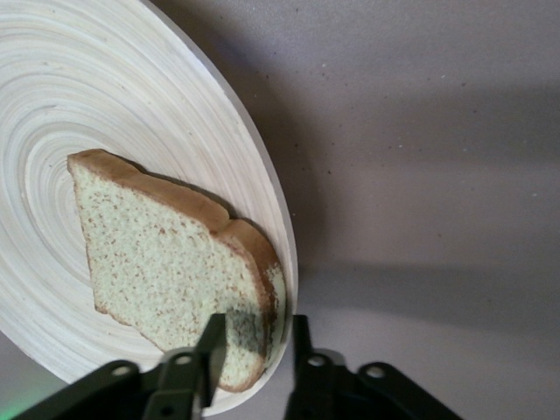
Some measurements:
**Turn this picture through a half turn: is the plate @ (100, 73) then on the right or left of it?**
right

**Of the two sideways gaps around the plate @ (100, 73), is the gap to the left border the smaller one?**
yes

